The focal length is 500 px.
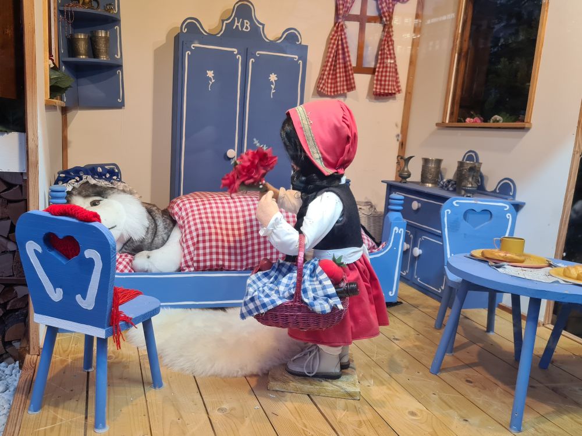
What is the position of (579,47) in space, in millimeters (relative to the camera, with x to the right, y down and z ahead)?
(1579, -936, 2760)

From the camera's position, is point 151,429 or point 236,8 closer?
point 151,429

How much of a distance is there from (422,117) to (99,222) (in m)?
3.28

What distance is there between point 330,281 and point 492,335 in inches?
57.6

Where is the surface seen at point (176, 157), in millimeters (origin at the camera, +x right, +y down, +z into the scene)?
(-840, -447, 3701)

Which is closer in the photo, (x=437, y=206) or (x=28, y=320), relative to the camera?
(x=28, y=320)

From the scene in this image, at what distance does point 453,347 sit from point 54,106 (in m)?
2.72

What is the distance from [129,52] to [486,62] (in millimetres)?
2632

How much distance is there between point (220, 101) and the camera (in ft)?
12.1

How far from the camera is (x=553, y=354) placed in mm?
2535

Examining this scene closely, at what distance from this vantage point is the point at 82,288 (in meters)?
1.58

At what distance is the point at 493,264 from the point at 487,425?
603 mm

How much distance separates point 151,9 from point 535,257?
3231mm

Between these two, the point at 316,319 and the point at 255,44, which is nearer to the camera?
the point at 316,319

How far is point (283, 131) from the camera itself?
1910 millimetres

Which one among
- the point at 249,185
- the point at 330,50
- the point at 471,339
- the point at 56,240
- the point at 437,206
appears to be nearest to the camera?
the point at 56,240

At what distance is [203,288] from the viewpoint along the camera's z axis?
2.60 meters

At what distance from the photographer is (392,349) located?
8.11 feet

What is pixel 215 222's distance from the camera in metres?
2.67

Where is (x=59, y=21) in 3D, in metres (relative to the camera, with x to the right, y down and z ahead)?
(-1.59, -1.34, 3.45)

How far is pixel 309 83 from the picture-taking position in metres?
4.26

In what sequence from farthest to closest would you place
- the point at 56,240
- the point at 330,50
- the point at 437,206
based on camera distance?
the point at 330,50 → the point at 437,206 → the point at 56,240

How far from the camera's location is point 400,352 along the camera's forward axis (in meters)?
2.44
